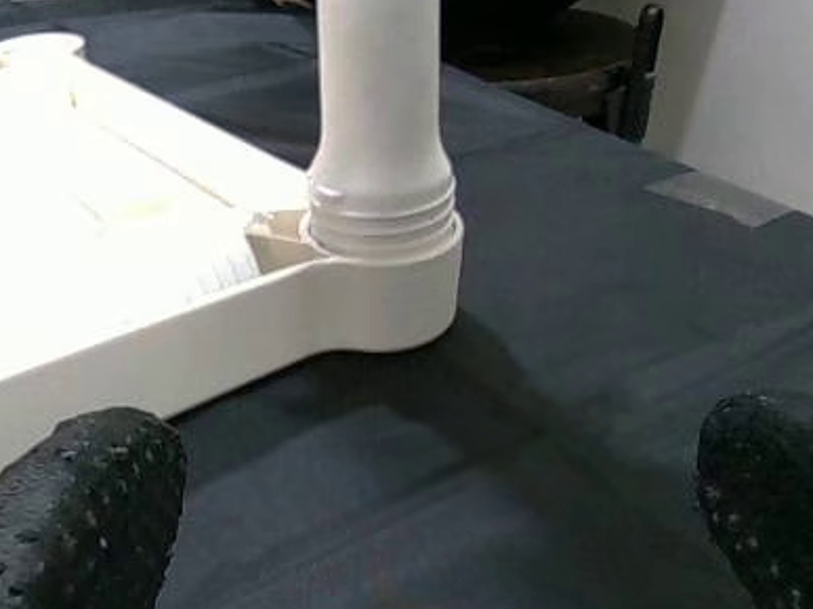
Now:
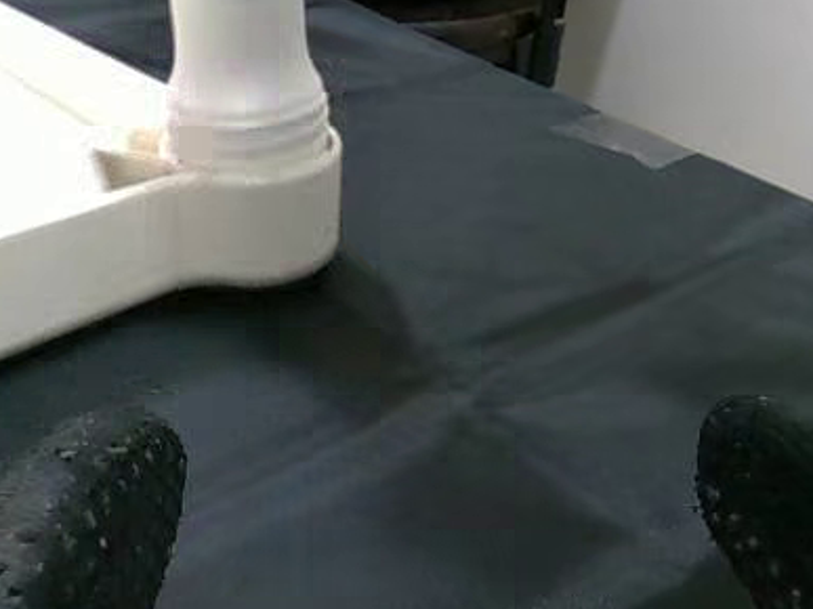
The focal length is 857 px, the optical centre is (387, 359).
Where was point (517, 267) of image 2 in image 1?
[620, 328]
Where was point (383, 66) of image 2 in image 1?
[482, 129]
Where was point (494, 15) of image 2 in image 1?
[585, 71]
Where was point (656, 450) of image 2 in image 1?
hidden
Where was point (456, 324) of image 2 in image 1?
[564, 384]
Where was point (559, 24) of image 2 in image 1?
[650, 77]
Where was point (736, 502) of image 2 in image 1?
on the gripper
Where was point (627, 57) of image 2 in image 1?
[717, 106]
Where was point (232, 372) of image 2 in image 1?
[359, 430]
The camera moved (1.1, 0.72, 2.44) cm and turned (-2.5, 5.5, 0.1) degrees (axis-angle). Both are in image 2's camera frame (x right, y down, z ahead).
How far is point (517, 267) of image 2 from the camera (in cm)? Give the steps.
In image 1: (620, 328)
Lens distortion: small
Without the rotation = (620, 328) rotated by (2.5, -5.5, -0.1) degrees = (534, 291)
Shift in y = 291 - 267 = 24 px
Pixels from centre = 291 - 359 = -68 px
Depth = (focal length * move down - pixels from centre * move ahead) / shift = (857 * 0.72 - (-68) * 2.44) / 24 = (617.04 - (-165.92)) / 24 = 782.96 / 24 = 32.6 cm
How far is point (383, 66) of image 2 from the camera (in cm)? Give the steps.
In image 1: (482, 129)
Lens distortion: small
Without the rotation = (482, 129) rotated by (2.5, -5.5, -0.1) degrees = (400, 90)
Shift in y = 90 - 66 = 24 px
Pixels from centre = 90 - 359 = -269 px
Depth = (focal length * move down - pixels from centre * move ahead) / shift = (857 * 0.72 - (-269) * 2.44) / 24 = (617.04 - (-656.36)) / 24 = 1273.4 / 24 = 53.1 cm
